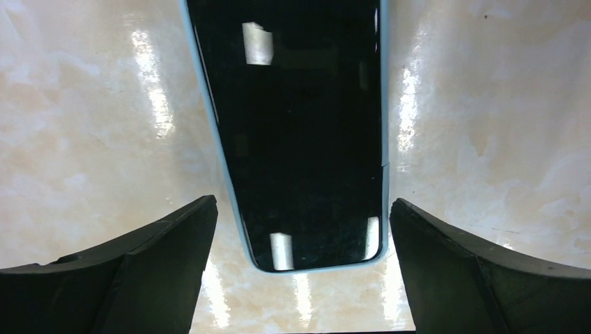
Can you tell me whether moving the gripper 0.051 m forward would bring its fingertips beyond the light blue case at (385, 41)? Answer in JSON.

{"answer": true}

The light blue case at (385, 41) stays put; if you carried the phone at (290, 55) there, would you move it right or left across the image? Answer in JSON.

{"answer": "right"}

